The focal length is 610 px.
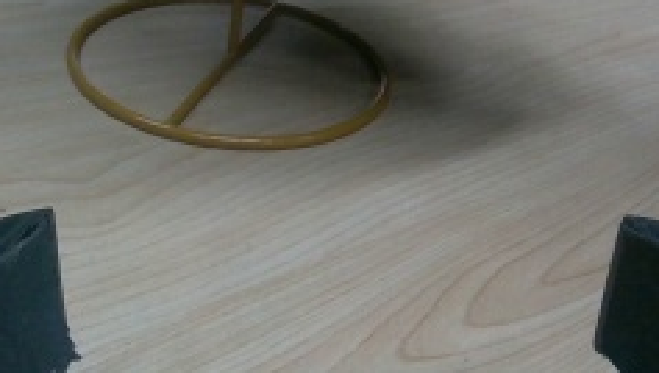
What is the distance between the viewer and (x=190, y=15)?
0.345 meters

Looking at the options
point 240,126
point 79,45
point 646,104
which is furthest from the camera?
point 646,104

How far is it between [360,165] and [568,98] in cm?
15.0

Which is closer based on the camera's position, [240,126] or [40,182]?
[40,182]

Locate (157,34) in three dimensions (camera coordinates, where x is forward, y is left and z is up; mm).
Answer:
(316, 91, 80)

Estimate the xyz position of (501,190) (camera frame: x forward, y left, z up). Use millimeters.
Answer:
(260, -71, -2)

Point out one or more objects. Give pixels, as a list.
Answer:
- brass wire stand (229, 70)

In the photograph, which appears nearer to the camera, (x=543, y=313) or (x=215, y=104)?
(x=543, y=313)

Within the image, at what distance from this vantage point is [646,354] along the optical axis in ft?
0.287

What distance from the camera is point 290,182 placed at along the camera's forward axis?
9.39 inches

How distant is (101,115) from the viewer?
0.822ft

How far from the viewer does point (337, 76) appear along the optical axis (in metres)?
0.316

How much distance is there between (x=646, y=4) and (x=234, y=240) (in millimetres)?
447

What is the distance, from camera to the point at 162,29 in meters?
0.323

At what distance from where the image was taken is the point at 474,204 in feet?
0.813

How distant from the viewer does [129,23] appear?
12.71 inches

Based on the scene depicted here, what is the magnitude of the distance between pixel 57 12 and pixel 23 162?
0.138 meters

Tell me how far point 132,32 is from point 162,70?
4.6 centimetres
